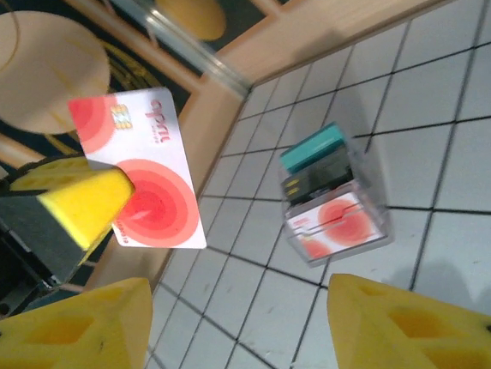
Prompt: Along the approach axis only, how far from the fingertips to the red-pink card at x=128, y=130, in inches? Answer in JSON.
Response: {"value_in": 3.2}

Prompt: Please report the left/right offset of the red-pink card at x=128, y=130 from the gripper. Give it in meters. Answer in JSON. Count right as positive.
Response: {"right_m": -0.049}

